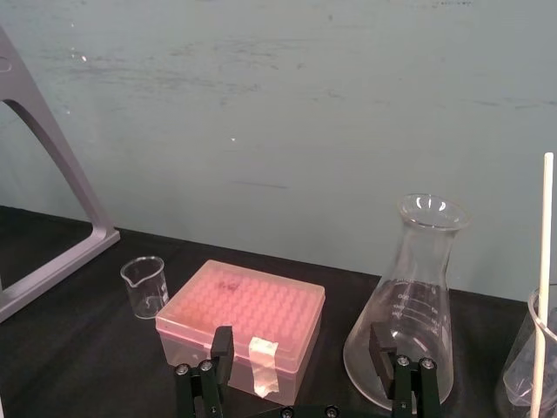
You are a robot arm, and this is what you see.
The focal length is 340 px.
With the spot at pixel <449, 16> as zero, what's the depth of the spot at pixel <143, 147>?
Approximately 26.0 cm.
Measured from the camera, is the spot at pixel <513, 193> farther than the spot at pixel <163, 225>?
No.
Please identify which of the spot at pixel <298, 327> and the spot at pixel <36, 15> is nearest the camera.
The spot at pixel <298, 327>.
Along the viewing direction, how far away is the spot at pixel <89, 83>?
Approximately 69.5 cm.
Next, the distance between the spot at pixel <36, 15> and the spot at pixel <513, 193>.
Approximately 92.6 cm.
